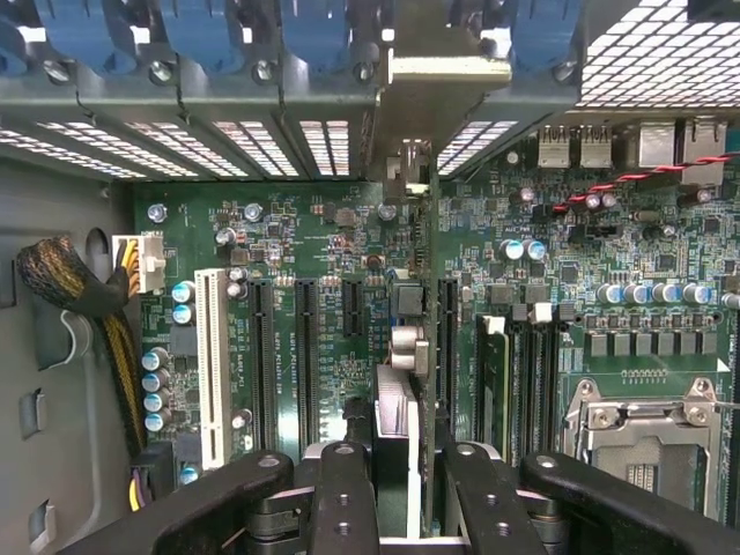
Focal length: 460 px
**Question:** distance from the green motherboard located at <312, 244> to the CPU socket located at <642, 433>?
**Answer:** 6.9 in

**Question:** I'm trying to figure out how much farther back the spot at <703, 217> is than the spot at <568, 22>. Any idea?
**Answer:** 5.0 in

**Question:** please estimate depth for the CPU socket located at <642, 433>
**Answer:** 8.2 in

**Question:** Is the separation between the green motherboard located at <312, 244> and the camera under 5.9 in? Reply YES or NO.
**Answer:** NO

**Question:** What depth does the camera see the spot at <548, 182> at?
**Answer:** 8.0 in

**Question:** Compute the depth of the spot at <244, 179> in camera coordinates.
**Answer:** 7.7 in

